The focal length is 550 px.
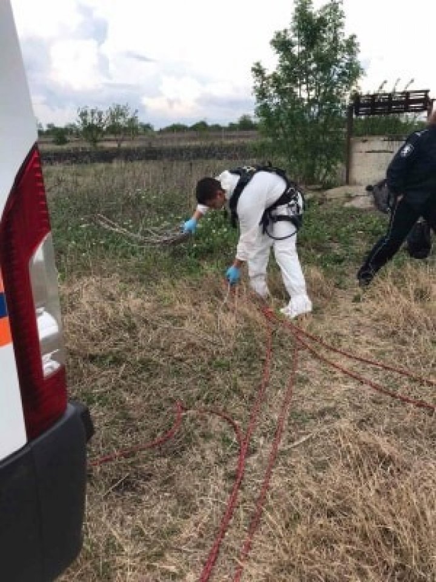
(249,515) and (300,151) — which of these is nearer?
(249,515)

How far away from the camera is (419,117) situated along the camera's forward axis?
11.0 metres

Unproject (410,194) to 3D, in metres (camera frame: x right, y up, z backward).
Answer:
(1.67, 0.84, -4.79)

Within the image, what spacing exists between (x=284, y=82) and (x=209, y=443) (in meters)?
9.94

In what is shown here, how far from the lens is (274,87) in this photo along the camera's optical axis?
11375 mm

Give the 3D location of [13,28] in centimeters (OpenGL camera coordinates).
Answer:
(-45, 57, -121)

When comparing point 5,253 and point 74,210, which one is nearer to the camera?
point 5,253

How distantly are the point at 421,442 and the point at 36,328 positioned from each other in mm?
2062

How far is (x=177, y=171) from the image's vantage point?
36.3 feet

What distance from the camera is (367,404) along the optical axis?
3.03m

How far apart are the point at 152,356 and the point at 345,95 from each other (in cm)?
934

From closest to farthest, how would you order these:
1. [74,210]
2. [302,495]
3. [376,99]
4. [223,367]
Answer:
[302,495] < [223,367] < [74,210] < [376,99]

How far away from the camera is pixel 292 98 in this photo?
1124cm

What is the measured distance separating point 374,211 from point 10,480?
834 centimetres

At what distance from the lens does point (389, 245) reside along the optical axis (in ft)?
16.3

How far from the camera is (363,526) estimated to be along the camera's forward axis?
2008 millimetres

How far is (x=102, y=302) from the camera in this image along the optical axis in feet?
13.9

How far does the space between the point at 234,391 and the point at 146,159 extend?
520 inches

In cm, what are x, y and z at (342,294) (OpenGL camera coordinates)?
(112, -4, -496)

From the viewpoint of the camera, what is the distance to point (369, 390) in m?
3.19

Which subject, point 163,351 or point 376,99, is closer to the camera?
point 163,351

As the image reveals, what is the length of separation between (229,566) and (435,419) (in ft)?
4.52

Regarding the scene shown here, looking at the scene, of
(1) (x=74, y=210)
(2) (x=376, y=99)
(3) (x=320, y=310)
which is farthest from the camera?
(2) (x=376, y=99)
